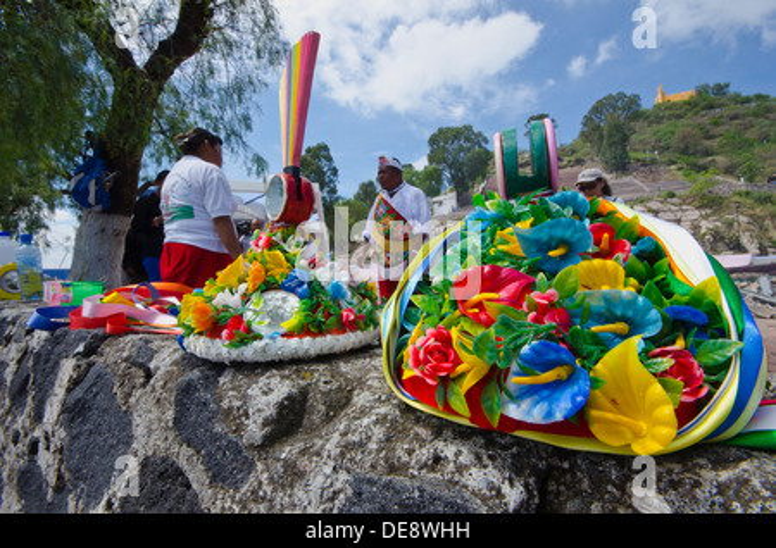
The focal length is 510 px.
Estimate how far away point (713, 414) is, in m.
1.024
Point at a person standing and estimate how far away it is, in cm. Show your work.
Location: (197, 212)
Opposite edges: (195, 286), (200, 128)
Span in the image = √((200 − 195)² + (286 − 128)²) = 158 px
True span ≈ 82.5 cm
Depth = focal length × true span / span in the image = 510 × 82.5 / 158 = 266.3 cm
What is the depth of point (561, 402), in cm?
103.4
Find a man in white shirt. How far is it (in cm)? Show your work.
Location: (395, 223)
Opposite edges: (388, 297), (399, 162)
Span in the image = √((399 − 388)² + (297 − 162)²) = 135 px
True span ≈ 109.4 cm
Depth = focal length × true span / span in the image = 510 × 109.4 / 135 = 413.3 cm
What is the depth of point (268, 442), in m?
1.338
